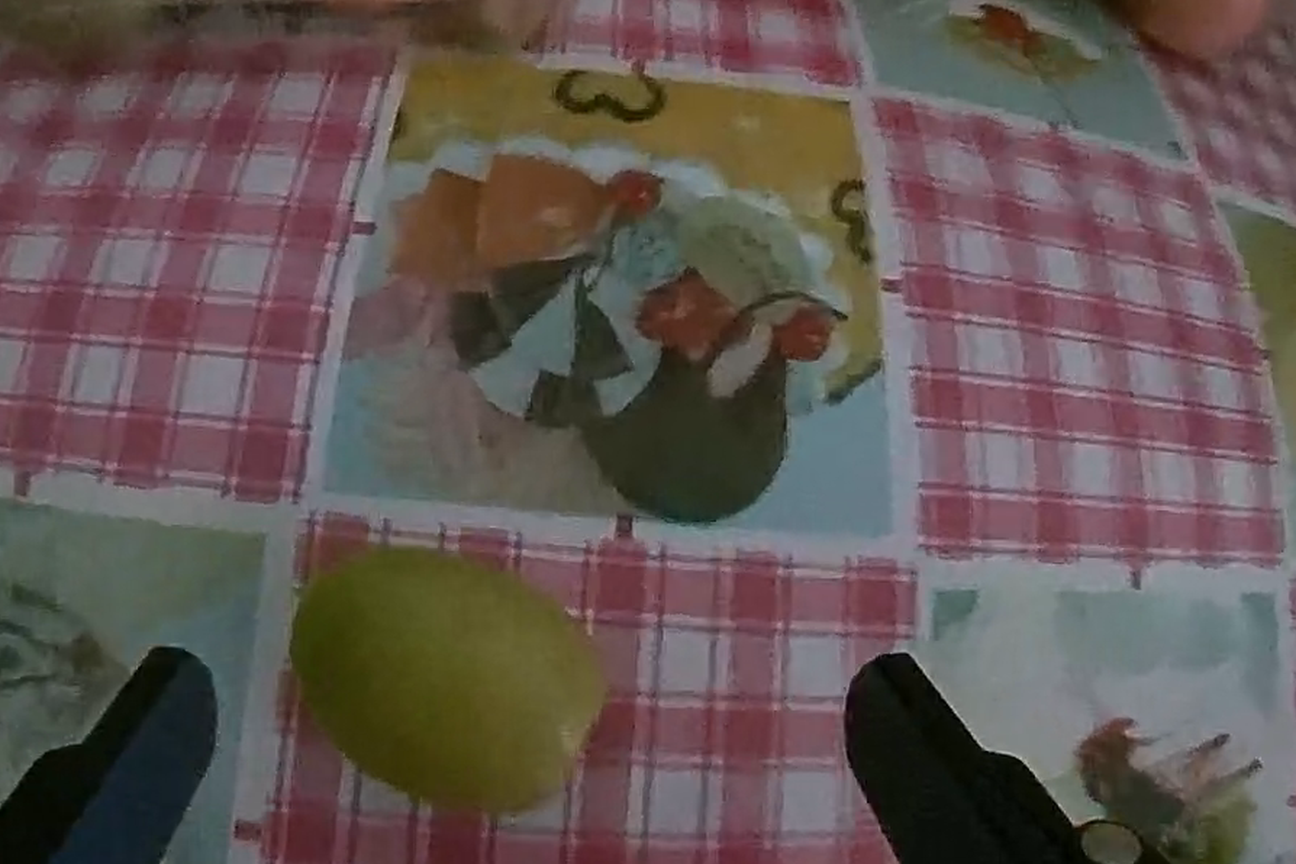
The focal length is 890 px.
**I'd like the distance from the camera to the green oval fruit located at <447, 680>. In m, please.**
Depth: 0.122 m.

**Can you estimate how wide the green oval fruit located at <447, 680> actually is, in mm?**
48 mm or so.

